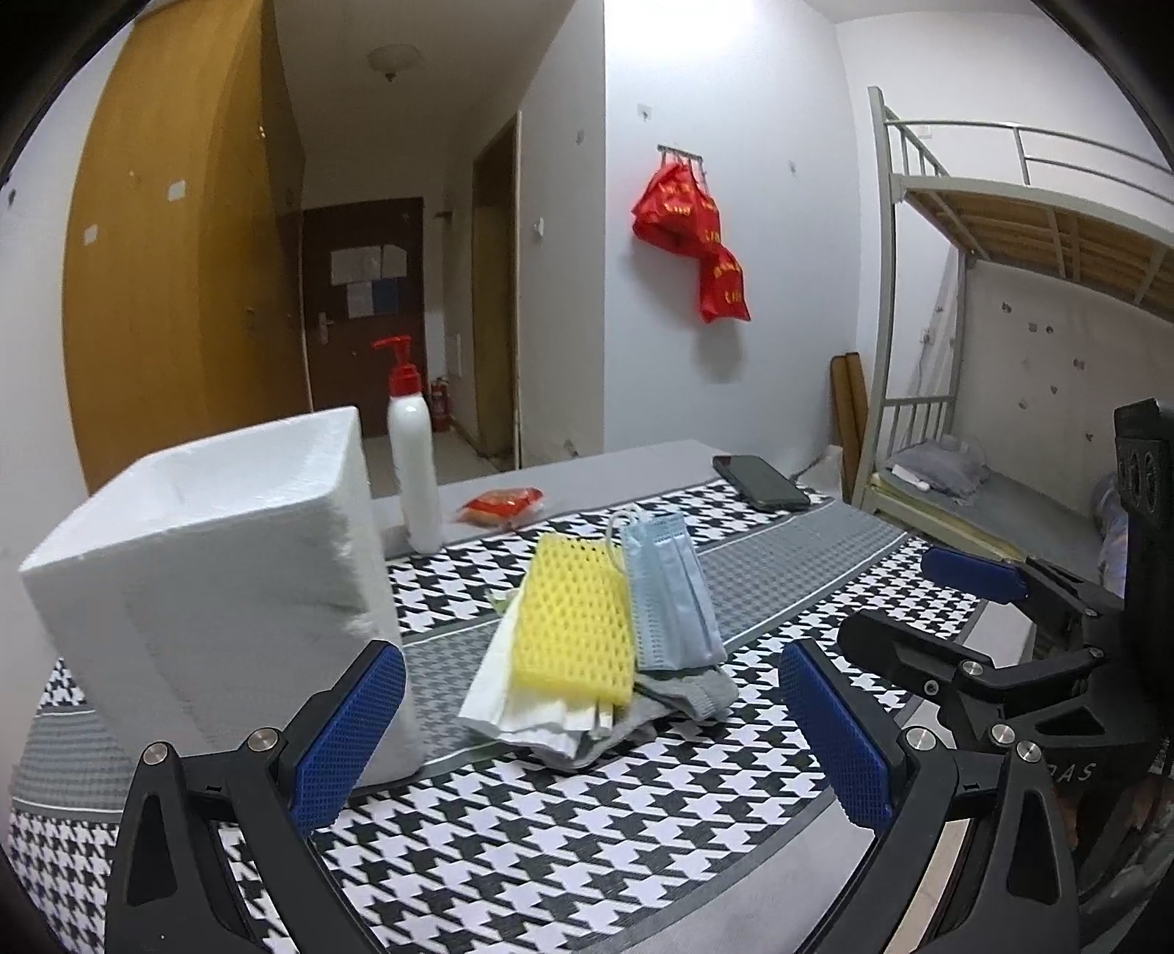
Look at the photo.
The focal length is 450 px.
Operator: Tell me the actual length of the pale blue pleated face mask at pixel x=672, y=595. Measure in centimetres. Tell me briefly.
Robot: 9.0 centimetres end to end.
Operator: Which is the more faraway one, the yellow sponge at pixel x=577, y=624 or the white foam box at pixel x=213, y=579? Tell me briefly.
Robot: The farther one is the yellow sponge.
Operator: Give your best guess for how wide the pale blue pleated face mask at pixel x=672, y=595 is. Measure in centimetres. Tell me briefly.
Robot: 4.3 centimetres or so.
